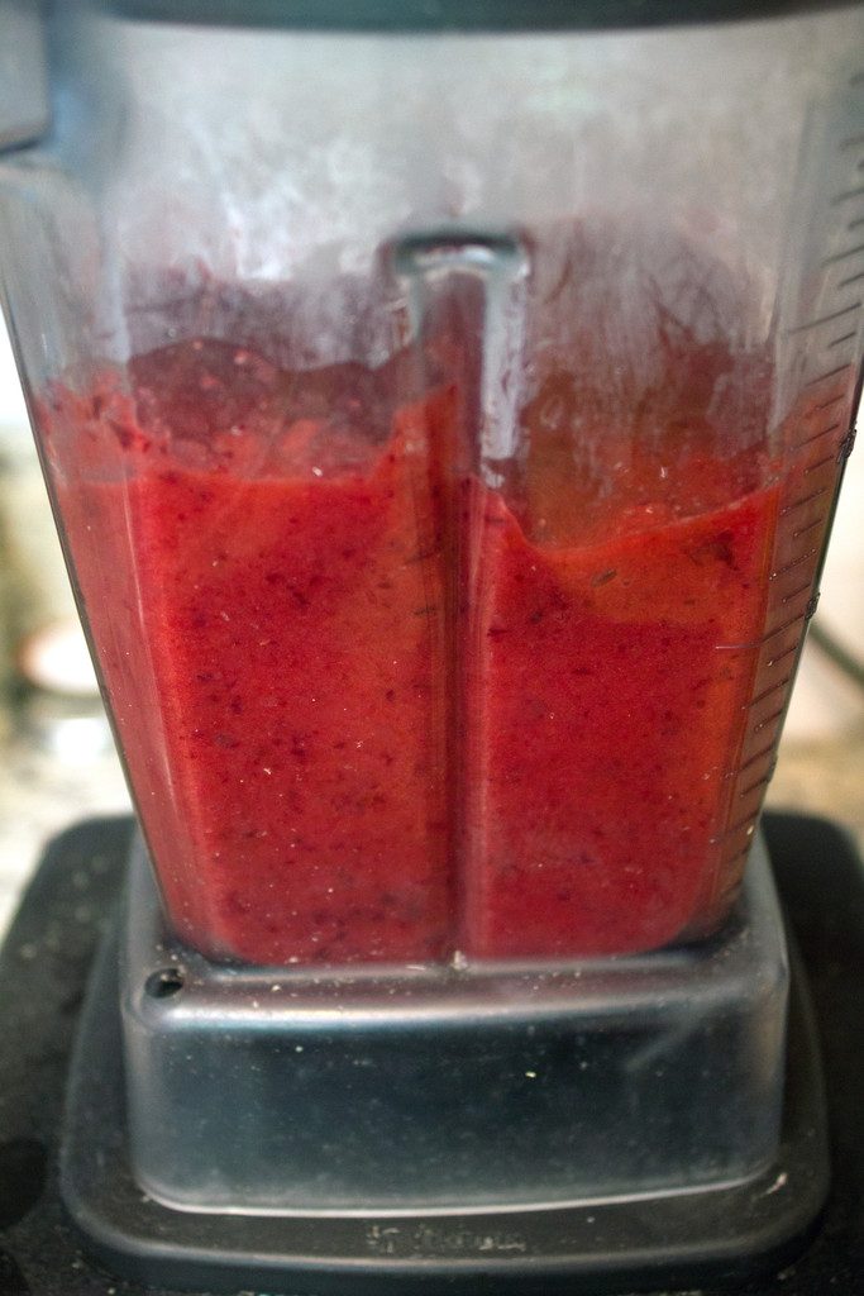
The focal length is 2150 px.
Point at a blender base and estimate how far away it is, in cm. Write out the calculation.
Pixel: (439, 1238)
Edges: (66, 1196), (812, 1223)
Span in the image = sqrt((812 - 66)^2 + (1223 - 1196)^2) = 746 px
Actual span ≈ 15.0 cm
Distance from the camera = focal length * actual span / span in the image = 2150 * 15.0 / 746 = 43.2 cm
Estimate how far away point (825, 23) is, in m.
0.35
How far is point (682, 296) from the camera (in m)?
0.36
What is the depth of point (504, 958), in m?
0.43
